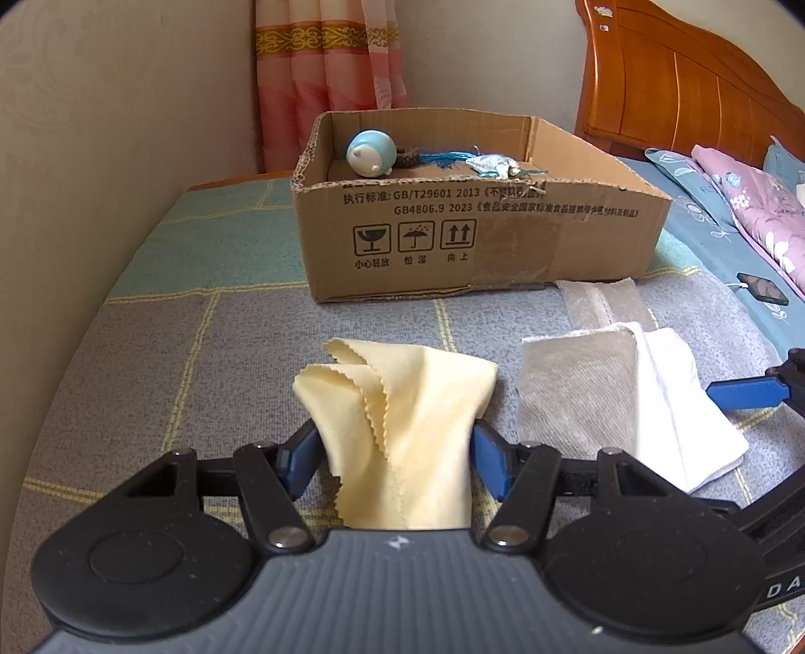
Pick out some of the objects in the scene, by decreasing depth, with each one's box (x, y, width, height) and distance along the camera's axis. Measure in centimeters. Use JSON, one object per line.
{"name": "blue pillow", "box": [645, 148, 90, 79], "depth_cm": 78.6}
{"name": "pink curtain", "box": [256, 0, 151, 171], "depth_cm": 57.8}
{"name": "blue white plastic wrapper", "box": [466, 154, 54, 25], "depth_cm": 31.1}
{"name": "blue round toy", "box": [346, 130, 51, 48], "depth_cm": 30.7}
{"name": "gray cloth", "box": [556, 279, 101, 53], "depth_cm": 20.8}
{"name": "cardboard box", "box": [291, 108, 380, 193], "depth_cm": 19.8}
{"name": "gray cloth", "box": [0, 272, 805, 382], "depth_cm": 18.6}
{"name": "white cloth", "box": [593, 322, 155, 171], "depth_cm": 14.6}

